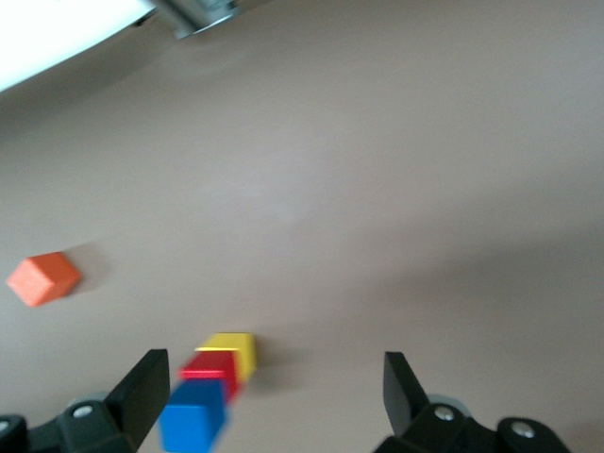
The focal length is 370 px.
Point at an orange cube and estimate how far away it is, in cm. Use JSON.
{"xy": [42, 278], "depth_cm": 46.9}
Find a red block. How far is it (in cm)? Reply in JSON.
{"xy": [209, 363], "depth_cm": 40.3}
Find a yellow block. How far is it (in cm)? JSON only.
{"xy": [240, 343], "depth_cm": 44.5}
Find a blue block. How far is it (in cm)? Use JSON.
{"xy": [193, 415], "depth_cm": 33.8}
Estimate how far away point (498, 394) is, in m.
0.43
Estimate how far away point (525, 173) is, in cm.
39.6
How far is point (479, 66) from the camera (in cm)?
39.3
